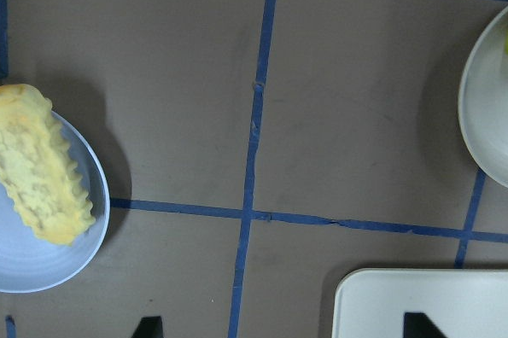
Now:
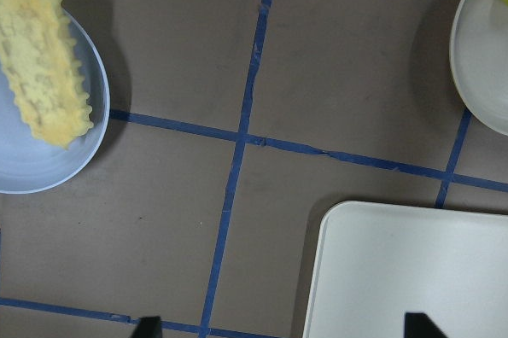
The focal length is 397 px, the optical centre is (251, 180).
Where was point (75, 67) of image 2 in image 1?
[71, 170]
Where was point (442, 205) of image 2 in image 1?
[462, 264]
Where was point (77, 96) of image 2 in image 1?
[75, 199]
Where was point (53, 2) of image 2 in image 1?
[41, 115]
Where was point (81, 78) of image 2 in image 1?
[78, 179]
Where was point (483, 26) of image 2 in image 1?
[492, 83]
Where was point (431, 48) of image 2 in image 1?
[438, 108]
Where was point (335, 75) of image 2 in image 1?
[339, 145]
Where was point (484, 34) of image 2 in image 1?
[494, 90]
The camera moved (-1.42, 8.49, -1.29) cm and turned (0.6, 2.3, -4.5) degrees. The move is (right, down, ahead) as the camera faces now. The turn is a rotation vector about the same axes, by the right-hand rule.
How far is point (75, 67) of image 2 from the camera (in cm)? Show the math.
Match in image 1: (71, 170)
Lens distortion: small
With the camera's turn undone = (71, 170) rotated by (-0.6, -2.3, 4.5) degrees = (53, 159)
Disparity in y = 159 - 67 = 92 px
Pixels from centre = 159 - 180 = -21 px
Depth = (focal length * move down - pixels from centre * move ahead) / disparity = (397 * 8.49 - (-21) * (-1.29)) / 92 = (3370.53 - 27.09) / 92 = 3343.44 / 92 = 36.3 cm
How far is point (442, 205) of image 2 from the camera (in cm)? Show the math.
Match in image 1: (462, 264)
Lens distortion: small
With the camera's turn undone = (462, 264) rotated by (-0.6, -2.3, 4.5) degrees = (435, 282)
Disparity in y = 282 - 205 = 77 px
Pixels from centre = 282 - 180 = 102 px
Depth = (focal length * move down - pixels from centre * move ahead) / disparity = (397 * 8.49 - 102 * (-1.29)) / 77 = (3370.53 - (-131.58)) / 77 = 3502.11 / 77 = 45.5 cm
